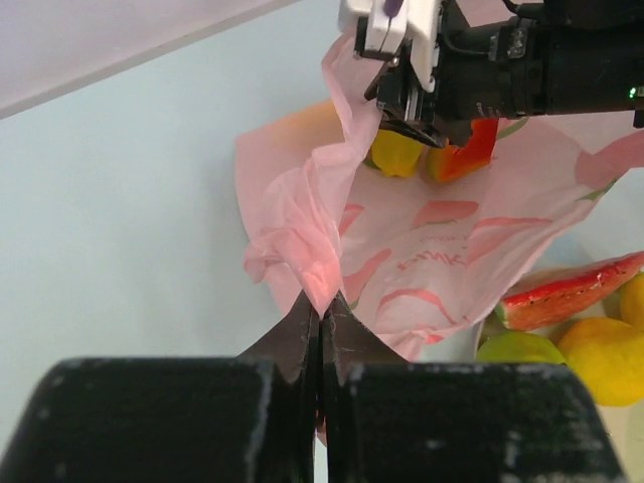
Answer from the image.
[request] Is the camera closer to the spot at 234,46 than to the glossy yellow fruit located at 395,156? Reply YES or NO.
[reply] NO
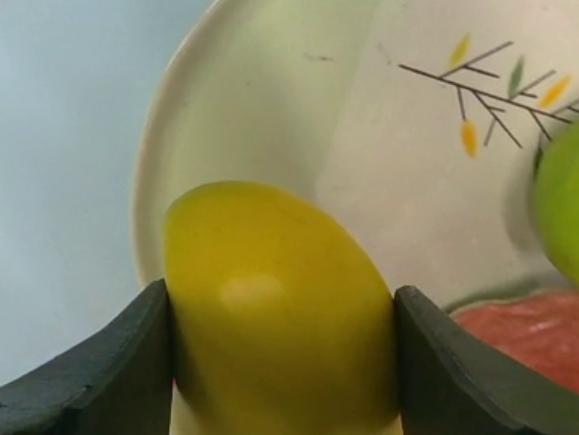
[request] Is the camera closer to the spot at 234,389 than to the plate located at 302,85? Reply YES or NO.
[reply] YES
